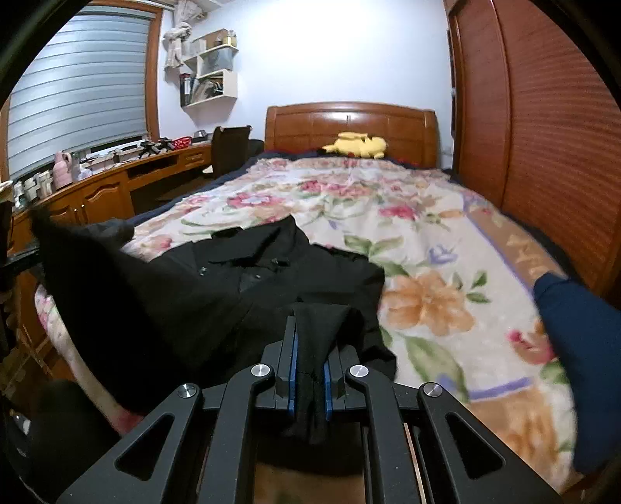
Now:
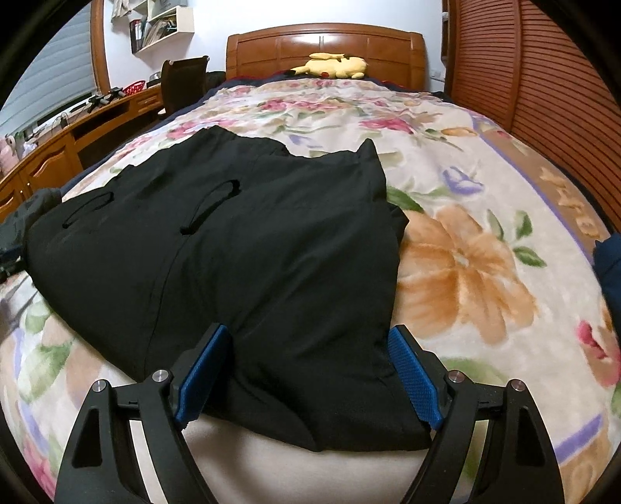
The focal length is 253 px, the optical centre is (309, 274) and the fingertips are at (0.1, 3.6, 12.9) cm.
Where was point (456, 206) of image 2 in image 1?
[431, 272]
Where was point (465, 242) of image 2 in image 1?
[432, 291]
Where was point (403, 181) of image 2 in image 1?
[400, 258]
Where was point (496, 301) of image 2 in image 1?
[445, 318]
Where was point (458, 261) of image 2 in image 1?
[424, 300]
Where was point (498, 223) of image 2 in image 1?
[459, 280]
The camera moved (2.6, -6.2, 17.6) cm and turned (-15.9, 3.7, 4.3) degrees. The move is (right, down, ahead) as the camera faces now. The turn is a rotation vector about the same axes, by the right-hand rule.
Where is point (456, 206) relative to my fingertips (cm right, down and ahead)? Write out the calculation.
In image 1: (431, 272)
Lens distortion: too large to triangulate
Depth by eye ≈ 24.5 cm
Right of the camera ≈ 16.8 cm
Down from the camera ≈ -7.7 cm
From the fingertips = (right, down, depth) − fingertips = (16.8, -7.7, 24.5) − (0.1, 3.6, 12.9) = (16.7, -11.3, 11.6) cm
Between the fingers? no
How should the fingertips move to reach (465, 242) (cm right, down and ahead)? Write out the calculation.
In image 1: (432, 291)
Lens distortion: too large to triangulate
Depth by eye ≈ 20.6 cm
Right of the camera ≈ 14.9 cm
Down from the camera ≈ -3.0 cm
From the fingertips = (right, down, depth) − fingertips = (14.9, -3.0, 20.6) − (0.1, 3.6, 12.9) = (14.8, -6.6, 7.7) cm
Between the fingers? no
